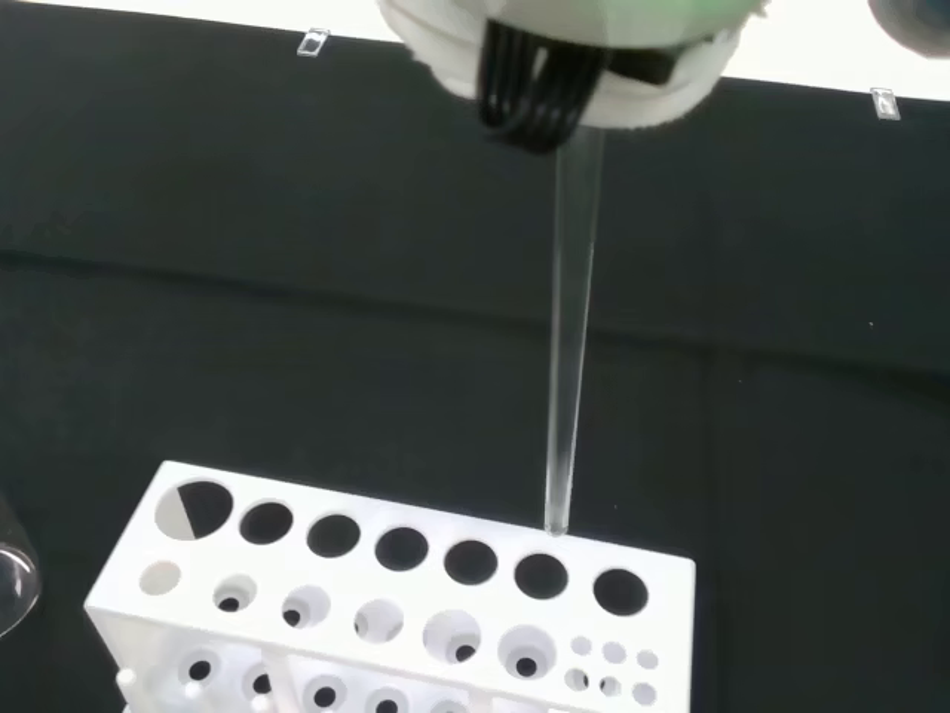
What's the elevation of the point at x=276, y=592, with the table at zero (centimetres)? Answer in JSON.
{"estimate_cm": 8.6}
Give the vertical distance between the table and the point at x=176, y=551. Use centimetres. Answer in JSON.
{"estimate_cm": 8.5}
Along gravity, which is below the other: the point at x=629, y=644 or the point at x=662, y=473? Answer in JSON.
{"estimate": "point at x=662, y=473"}
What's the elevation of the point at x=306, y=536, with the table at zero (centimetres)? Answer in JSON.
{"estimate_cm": 8.6}
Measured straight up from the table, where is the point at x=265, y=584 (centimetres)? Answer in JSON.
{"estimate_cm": 8.6}
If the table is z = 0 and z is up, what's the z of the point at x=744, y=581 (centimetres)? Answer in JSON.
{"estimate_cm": 0.0}
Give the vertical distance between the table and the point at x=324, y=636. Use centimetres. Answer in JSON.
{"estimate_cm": 8.6}
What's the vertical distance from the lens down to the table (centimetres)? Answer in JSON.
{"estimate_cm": 41.1}
